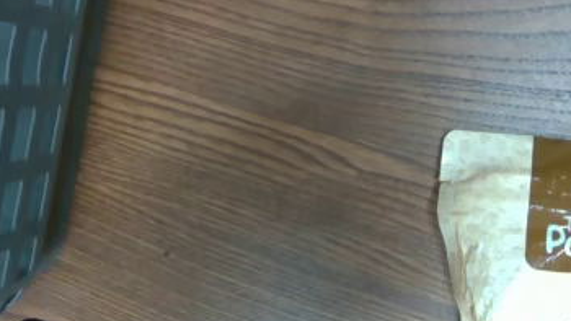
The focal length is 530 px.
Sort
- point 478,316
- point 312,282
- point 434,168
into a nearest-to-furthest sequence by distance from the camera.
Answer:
point 478,316 → point 434,168 → point 312,282

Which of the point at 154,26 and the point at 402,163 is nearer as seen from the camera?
the point at 402,163

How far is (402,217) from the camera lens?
0.287 m

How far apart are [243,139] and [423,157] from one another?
0.101m

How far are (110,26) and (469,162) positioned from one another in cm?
21.9

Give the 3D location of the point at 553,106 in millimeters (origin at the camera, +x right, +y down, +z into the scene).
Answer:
(137, -27, 263)

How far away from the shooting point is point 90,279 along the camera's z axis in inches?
13.37

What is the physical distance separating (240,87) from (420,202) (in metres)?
0.119

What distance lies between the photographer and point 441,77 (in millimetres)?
275

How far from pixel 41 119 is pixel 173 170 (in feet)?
0.258

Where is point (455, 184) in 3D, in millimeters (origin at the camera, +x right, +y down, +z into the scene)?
(91, 13, 277)

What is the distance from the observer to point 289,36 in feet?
0.960

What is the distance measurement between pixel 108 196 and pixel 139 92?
6.7 centimetres

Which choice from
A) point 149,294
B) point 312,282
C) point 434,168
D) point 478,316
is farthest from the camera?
point 149,294

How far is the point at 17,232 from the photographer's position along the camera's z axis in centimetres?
27.2

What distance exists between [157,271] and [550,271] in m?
0.220

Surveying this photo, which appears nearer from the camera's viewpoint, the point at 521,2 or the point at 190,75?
the point at 521,2

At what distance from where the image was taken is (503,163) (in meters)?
0.260

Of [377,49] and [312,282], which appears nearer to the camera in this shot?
[377,49]

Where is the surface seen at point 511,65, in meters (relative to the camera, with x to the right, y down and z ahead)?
(0.116, -0.049, 0.266)

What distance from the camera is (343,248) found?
0.297 m

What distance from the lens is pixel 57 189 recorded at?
0.306 metres

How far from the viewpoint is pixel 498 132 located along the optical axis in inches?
10.65
